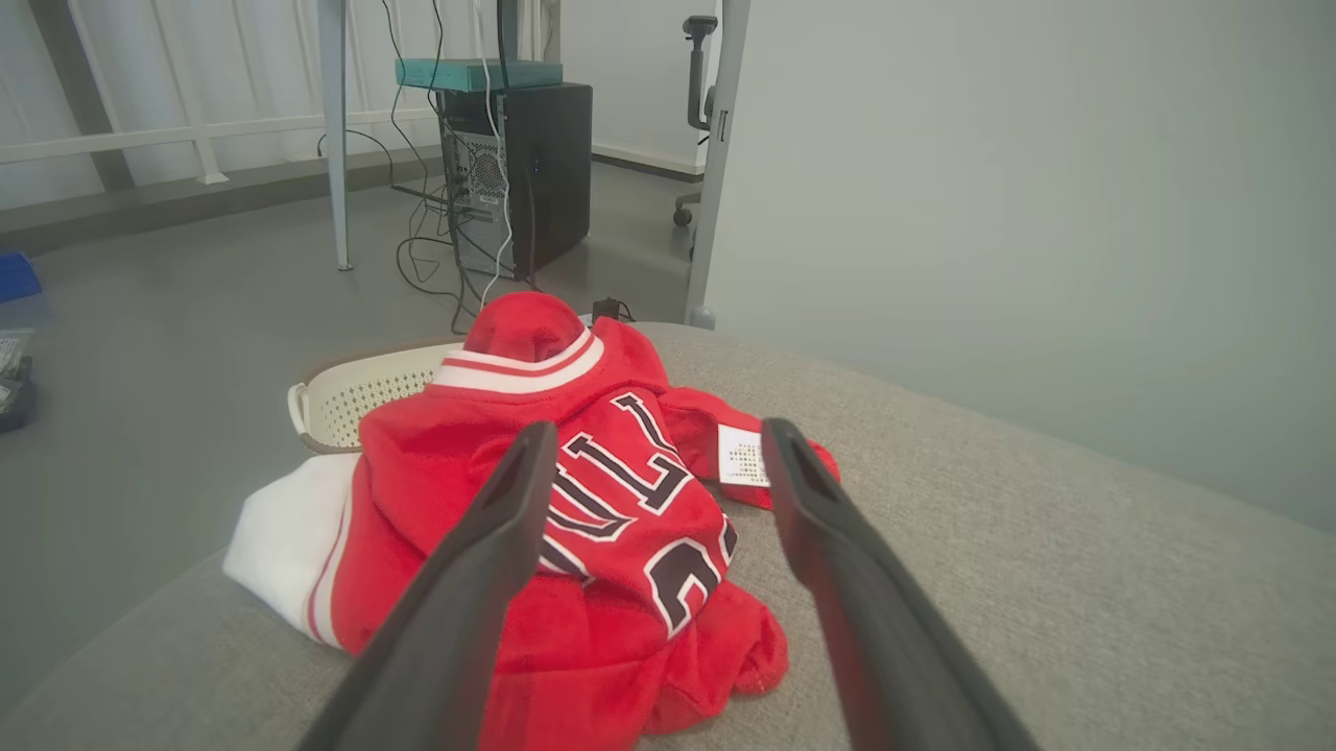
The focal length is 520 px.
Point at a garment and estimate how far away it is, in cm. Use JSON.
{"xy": [638, 637], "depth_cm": 16.3}
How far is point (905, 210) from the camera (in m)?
0.58
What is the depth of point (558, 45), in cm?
285.3
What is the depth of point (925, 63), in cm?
50.7
